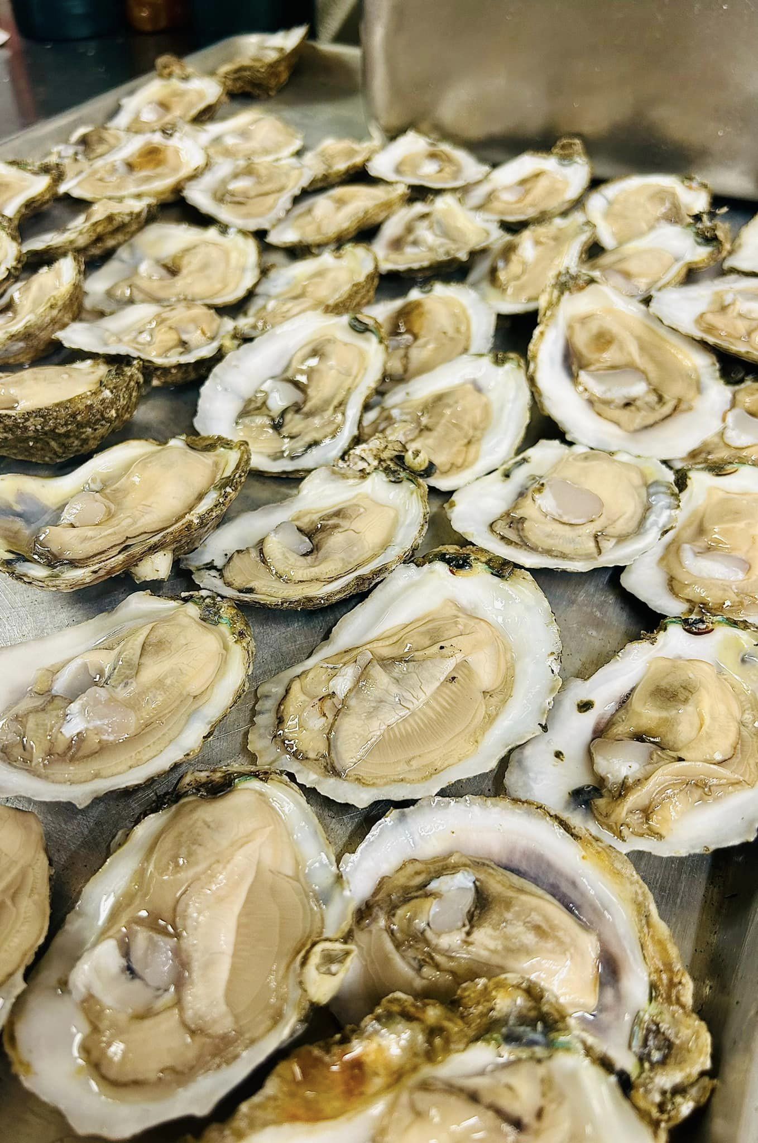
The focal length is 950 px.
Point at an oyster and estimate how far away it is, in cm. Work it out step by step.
Position in the image: (524, 930)
Opposite edges: (359, 847), (709, 1039)
Span in pixels = √((709 - 359)² + (1039 - 847)²) = 399 px
Real span ≈ 8.3 cm
Depth = focal length × real span / span in pixels = 950 × 8.3 / 399 = 19.8 cm
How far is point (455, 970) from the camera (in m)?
0.194
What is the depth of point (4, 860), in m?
0.201
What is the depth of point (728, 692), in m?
0.233
